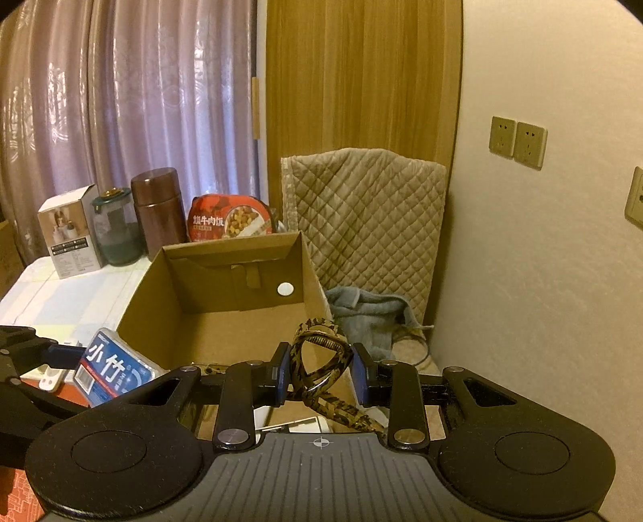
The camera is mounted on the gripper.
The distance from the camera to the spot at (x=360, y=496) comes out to 42 mm.
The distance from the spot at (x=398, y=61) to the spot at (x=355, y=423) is 755 mm.
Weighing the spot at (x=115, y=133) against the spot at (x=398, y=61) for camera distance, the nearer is the spot at (x=398, y=61).
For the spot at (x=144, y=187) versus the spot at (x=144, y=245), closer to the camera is the spot at (x=144, y=187).
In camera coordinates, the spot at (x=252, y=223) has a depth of 579 mm.
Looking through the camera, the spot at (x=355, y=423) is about 117 mm away.
